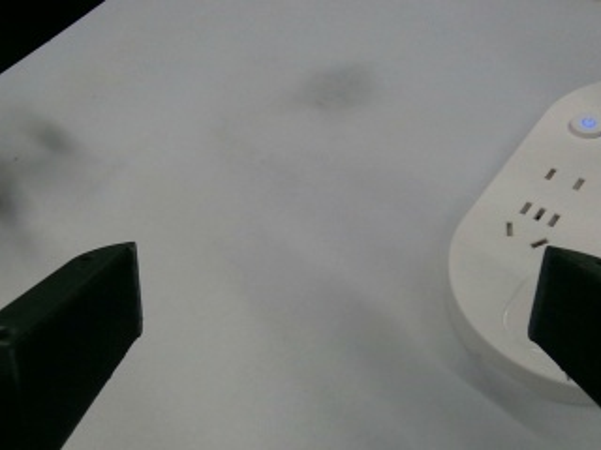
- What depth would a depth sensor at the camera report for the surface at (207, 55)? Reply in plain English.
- Roughly 39 cm from the viewpoint.
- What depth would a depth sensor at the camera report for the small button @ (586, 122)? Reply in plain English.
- Roughly 21 cm from the viewpoint.
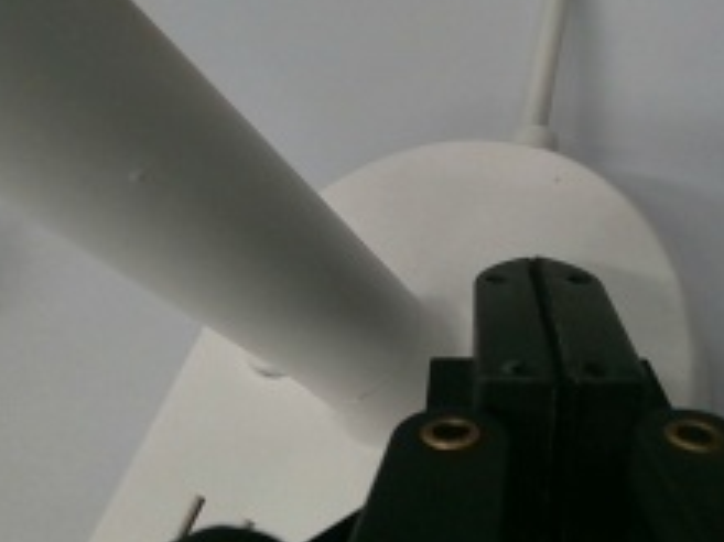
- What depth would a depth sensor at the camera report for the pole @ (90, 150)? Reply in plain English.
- Roughly 7 cm from the viewpoint.
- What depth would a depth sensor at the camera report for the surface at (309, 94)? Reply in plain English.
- Roughly 22 cm from the viewpoint.
